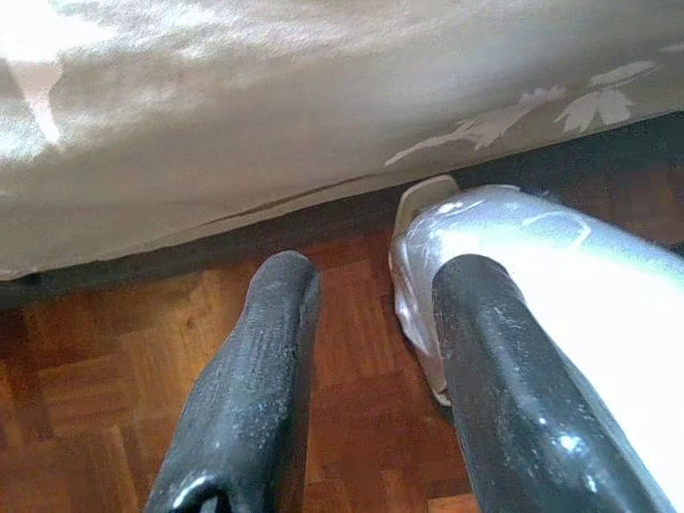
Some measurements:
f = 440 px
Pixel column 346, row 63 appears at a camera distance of 5.7 inches.
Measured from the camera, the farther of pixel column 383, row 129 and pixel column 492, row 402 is pixel column 383, row 129.
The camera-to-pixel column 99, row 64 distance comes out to 5.4 inches.
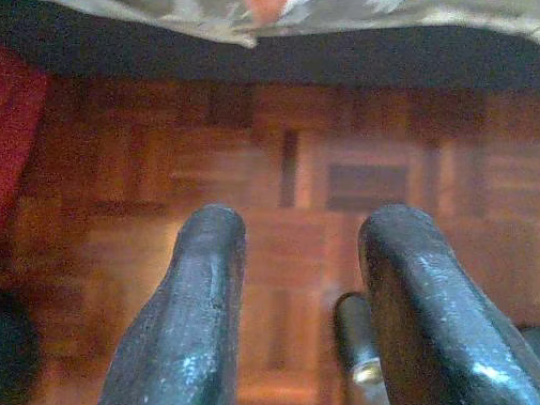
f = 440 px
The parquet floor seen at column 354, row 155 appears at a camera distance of 27.3 inches.
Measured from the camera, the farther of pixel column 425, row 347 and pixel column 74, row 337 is pixel column 74, row 337.
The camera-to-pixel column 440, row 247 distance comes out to 3.0 inches.
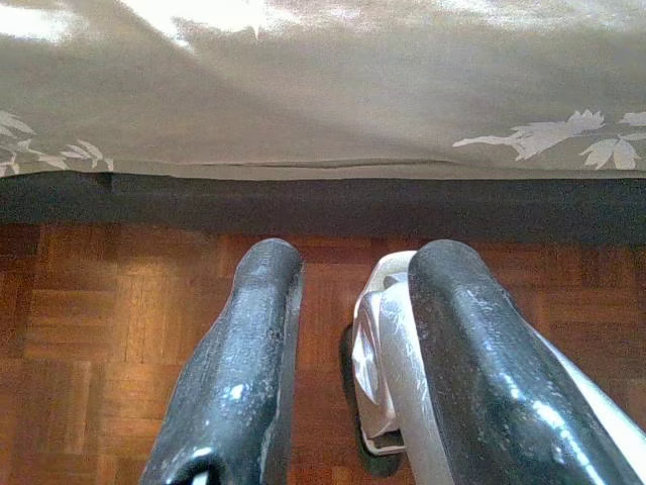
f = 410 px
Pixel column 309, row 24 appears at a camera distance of 7.9 inches.
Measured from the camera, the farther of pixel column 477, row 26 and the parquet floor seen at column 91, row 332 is the parquet floor seen at column 91, row 332.
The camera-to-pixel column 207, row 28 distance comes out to 8.0 inches.
